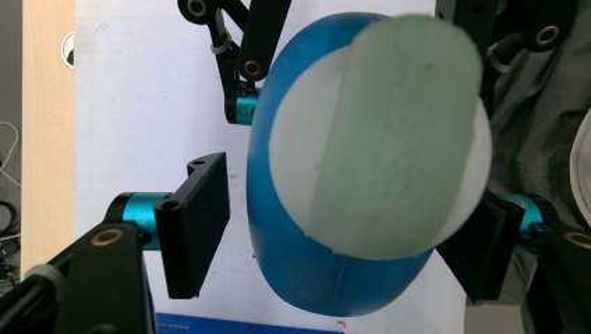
What distance is the point at column 101, row 163 from the camera at?
a. 15.4 inches
b. 50.8 inches
c. 8.4 inches
d. 27.9 inches

a

What distance is the point at column 179, row 156 from the camera at?
a. 3.9 inches
b. 15.1 inches
c. 7.7 inches
d. 2.0 inches

b

What distance is the point at column 246, row 270 from the camera at?
a. 54.1 inches
b. 102.9 inches
c. 15.0 inches
d. 28.5 inches

c

